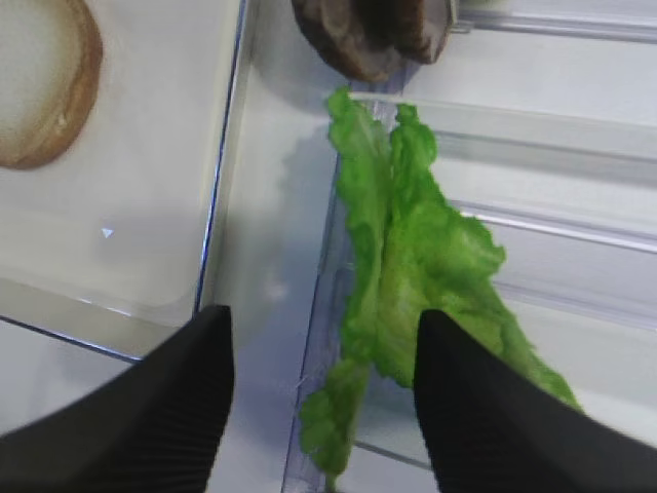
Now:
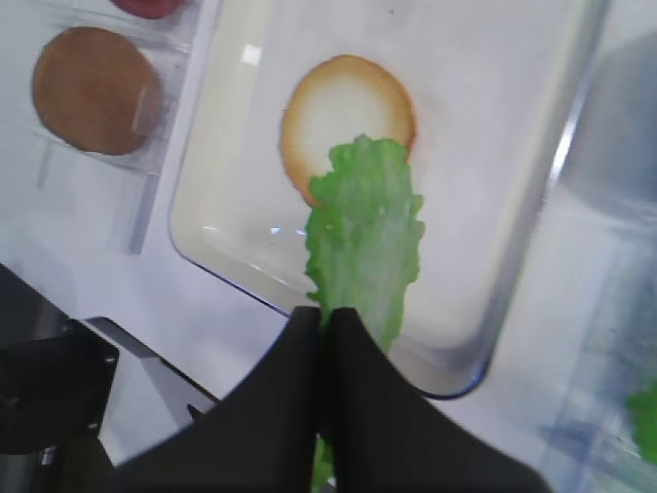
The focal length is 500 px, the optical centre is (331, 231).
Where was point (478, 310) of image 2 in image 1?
[205, 255]
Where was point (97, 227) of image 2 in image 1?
out of view
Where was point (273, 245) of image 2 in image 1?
out of view
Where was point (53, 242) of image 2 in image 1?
out of view
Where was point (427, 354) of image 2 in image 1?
[161, 320]
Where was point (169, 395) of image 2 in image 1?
out of view
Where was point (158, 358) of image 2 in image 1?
out of view
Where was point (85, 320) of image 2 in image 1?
out of view
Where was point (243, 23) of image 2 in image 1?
out of view
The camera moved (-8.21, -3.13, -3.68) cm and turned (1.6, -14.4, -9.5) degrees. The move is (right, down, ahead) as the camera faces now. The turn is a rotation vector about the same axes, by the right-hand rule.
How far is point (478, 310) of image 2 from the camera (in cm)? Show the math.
Match in image 1: (205, 255)
Lens distortion: small
Without the rotation = (205, 255) rotated by (-1.6, 14.4, 9.5) degrees = (329, 258)
Disparity in x = 329 - 478 = -149 px
Pixels from centre = 329 - 331 = -2 px
Depth = (focal length × move right - pixels from centre × move ahead) / disparity = (500 × (-8.21) - (-2) × (-3.68)) / (-149) = (-4105 - 7.36) / (-149) = -4112.36 / (-149) = 27.6 cm
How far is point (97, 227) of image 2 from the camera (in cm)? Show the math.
Match in image 1: out of view, so can't triangulate
Depth by eye ≈ 46.4 cm
